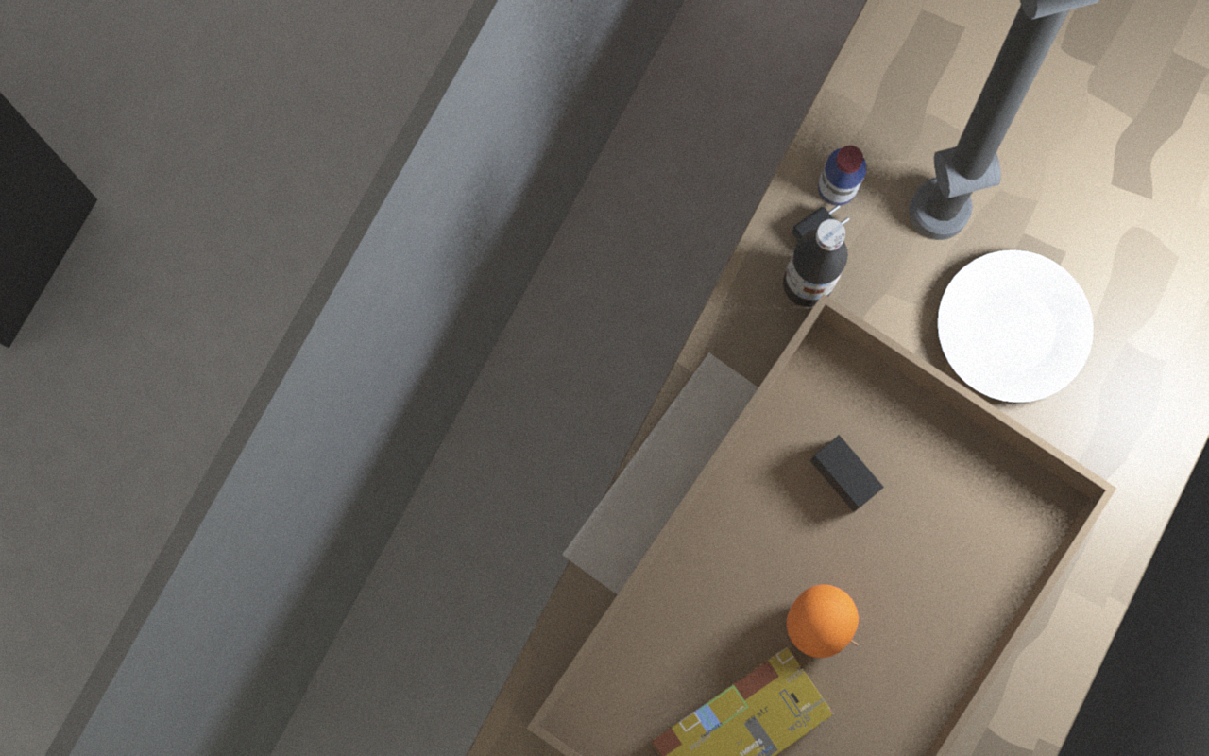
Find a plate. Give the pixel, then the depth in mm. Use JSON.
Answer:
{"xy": [1015, 326], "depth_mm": 2297}

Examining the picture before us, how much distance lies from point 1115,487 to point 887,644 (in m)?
0.316

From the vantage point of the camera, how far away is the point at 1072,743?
8.934 ft

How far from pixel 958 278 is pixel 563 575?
23.05 inches

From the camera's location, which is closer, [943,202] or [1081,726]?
[943,202]

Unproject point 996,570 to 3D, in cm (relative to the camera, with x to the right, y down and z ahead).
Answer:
(45.7, 22.4, 224.5)

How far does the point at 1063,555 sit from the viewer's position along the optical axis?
7.170ft

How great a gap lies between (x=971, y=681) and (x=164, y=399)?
138.8 cm

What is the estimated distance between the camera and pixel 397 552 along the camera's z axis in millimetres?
2955

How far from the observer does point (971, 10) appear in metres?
2.375

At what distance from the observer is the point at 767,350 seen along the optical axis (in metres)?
2.294

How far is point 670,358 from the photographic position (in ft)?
9.890

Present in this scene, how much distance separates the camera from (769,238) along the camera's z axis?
2319 millimetres

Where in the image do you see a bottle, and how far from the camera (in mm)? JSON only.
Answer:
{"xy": [842, 175], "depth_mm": 2232}

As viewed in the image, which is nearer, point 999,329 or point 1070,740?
point 999,329

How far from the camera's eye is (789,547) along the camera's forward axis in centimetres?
224.8

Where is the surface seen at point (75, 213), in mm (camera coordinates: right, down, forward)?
(-821, -256, 2989)

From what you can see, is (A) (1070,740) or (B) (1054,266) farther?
(A) (1070,740)

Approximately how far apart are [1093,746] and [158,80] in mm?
1756
